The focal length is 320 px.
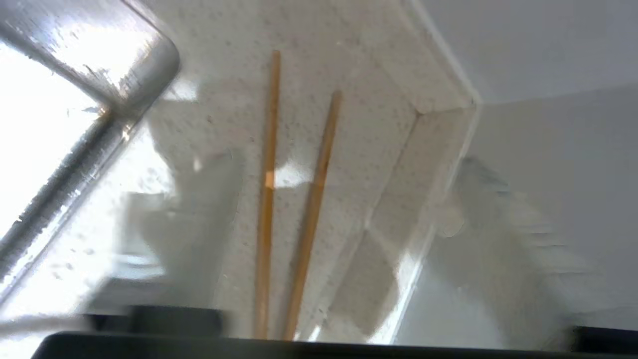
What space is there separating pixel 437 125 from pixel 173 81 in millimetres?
202

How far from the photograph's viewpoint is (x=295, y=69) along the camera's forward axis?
215mm

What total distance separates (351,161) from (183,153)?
11.8cm

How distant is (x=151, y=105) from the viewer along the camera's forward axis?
16.9 centimetres

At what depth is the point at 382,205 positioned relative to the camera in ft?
0.833

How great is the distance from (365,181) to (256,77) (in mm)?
110

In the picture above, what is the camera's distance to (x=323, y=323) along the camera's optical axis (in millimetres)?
227

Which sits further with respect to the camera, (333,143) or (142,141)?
(333,143)

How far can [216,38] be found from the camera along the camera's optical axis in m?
0.185

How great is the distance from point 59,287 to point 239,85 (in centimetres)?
13.4

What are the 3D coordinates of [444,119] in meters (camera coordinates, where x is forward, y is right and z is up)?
(0.270, 0.104, 0.051)

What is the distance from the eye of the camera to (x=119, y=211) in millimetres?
158

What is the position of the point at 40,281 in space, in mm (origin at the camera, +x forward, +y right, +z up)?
(141, -124, -45)

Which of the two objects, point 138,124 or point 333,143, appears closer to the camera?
point 138,124

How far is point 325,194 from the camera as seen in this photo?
22.8 cm

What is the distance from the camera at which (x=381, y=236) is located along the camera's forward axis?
9.62 inches

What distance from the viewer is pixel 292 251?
0.215 m

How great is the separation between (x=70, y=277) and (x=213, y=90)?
116 mm

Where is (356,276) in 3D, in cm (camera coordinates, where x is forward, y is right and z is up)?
(23.6, 2.7, -7.1)

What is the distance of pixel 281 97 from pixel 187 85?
0.058 metres

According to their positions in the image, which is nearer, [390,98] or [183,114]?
[183,114]
